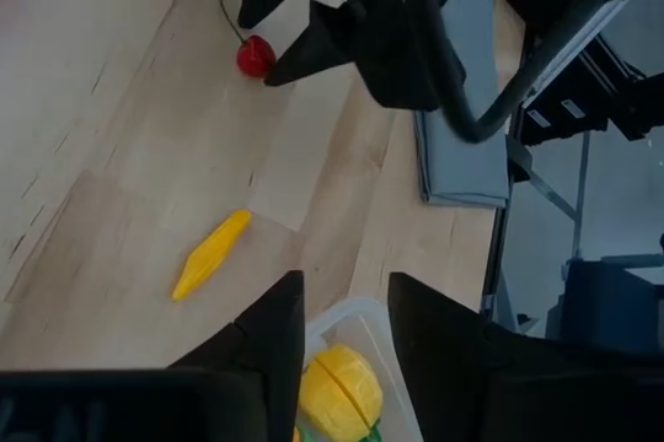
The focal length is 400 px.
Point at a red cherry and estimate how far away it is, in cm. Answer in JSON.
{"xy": [256, 59], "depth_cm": 25.3}
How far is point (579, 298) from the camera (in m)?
1.24
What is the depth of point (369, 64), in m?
0.18
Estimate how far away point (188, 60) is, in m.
0.24
